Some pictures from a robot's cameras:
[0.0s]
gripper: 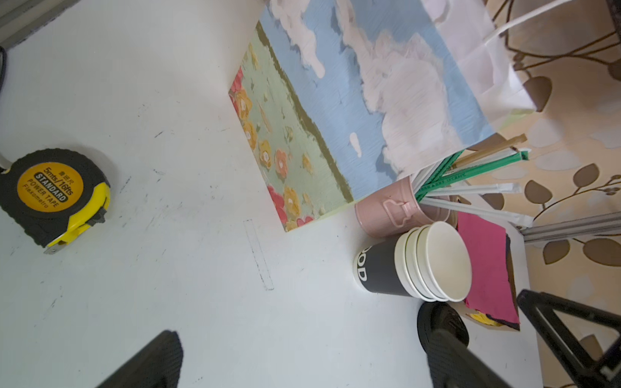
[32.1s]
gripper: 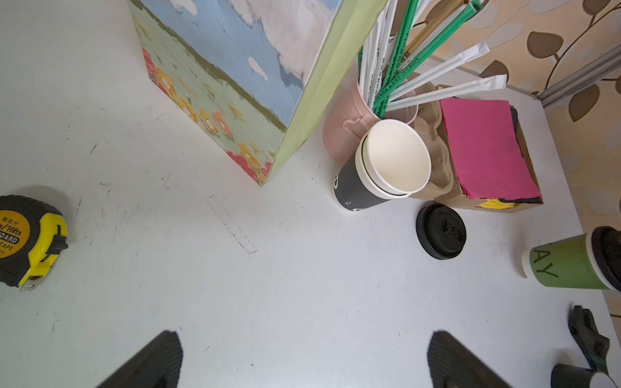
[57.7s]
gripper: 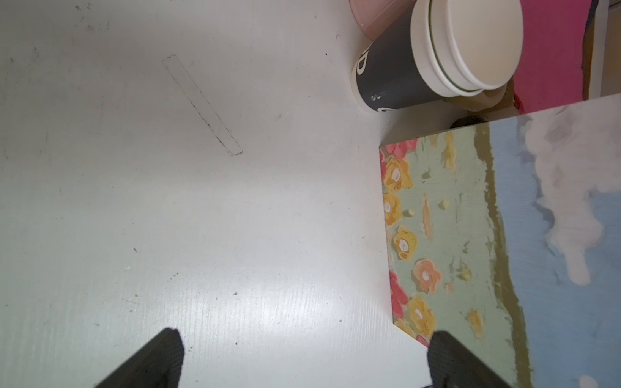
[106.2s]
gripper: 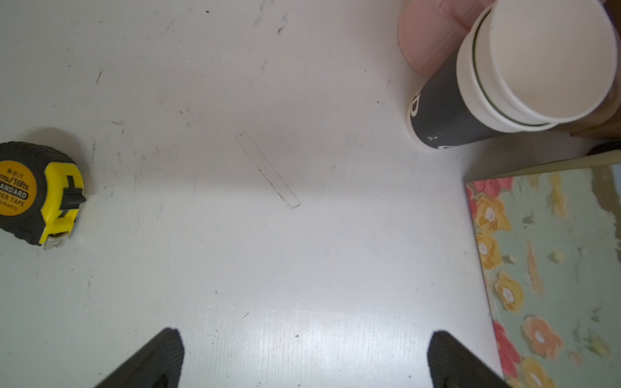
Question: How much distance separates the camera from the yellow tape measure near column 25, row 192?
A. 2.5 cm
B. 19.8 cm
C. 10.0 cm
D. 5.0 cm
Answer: B

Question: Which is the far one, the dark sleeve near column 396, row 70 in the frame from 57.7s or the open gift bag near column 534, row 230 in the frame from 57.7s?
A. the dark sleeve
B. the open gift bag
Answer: A

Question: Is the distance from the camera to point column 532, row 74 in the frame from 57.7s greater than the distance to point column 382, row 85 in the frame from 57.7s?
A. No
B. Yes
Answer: B

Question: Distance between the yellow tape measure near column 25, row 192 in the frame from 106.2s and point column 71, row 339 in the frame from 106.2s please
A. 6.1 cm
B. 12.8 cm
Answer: B

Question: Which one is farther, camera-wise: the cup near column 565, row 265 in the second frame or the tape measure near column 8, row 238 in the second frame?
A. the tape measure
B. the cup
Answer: B

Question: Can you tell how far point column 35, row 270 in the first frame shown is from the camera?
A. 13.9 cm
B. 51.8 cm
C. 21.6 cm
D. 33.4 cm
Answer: C

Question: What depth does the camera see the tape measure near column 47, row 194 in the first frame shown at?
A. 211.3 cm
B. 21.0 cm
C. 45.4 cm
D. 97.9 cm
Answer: B

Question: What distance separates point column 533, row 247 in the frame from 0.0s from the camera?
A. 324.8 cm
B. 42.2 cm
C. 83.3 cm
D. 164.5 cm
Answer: C

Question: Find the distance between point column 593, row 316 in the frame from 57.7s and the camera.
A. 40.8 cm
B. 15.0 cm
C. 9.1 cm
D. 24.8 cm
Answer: B

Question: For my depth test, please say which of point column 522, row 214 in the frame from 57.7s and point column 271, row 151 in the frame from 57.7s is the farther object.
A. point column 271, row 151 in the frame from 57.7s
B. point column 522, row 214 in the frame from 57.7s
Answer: A

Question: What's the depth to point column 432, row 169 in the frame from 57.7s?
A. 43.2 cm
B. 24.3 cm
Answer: B

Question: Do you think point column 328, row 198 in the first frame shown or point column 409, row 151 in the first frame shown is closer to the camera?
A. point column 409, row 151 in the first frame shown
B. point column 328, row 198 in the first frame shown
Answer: A

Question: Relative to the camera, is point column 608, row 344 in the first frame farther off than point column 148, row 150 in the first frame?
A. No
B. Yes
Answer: B

